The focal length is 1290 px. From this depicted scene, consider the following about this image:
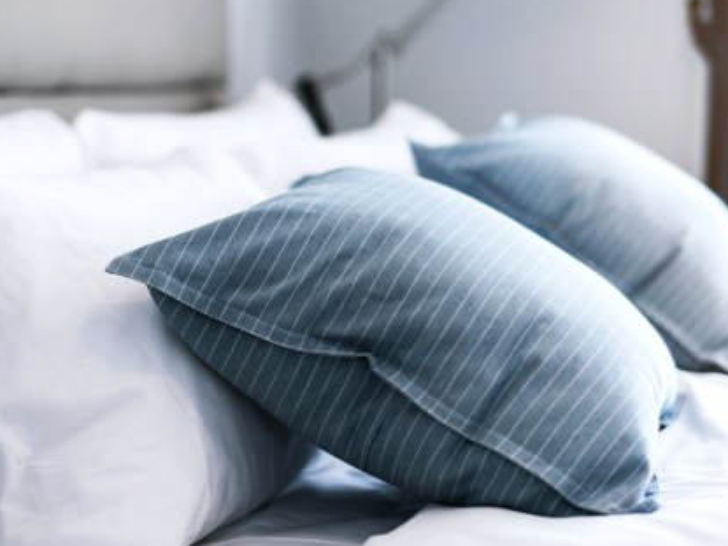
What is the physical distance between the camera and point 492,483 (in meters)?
1.12

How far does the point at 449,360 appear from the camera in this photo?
3.71ft

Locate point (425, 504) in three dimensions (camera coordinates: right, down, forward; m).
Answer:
(0.06, 0.24, 1.31)

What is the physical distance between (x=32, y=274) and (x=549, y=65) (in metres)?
2.15

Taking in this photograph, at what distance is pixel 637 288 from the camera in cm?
172

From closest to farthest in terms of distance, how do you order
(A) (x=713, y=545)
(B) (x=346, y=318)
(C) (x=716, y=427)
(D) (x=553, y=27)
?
(A) (x=713, y=545) < (B) (x=346, y=318) < (C) (x=716, y=427) < (D) (x=553, y=27)

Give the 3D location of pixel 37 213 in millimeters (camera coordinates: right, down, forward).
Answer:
(-306, -56, 1226)

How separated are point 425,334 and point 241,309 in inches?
6.7

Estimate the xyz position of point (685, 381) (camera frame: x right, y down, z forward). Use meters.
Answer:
(0.39, 0.13, 1.56)

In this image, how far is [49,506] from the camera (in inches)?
44.7

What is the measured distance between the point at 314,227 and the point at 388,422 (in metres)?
0.19

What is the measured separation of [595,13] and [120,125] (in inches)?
62.7

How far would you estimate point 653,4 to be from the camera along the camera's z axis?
9.94 feet

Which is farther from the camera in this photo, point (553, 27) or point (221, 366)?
point (553, 27)

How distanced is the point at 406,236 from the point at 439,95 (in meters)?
2.12

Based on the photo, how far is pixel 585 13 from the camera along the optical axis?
121 inches

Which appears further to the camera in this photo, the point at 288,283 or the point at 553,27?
the point at 553,27

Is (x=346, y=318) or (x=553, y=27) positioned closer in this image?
(x=346, y=318)

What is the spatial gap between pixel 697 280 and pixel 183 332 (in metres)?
0.79

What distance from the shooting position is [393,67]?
325 centimetres

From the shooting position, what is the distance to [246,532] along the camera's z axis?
1249 mm

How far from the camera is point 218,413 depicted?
4.02 feet

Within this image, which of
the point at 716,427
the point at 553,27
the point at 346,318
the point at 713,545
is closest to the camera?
the point at 713,545
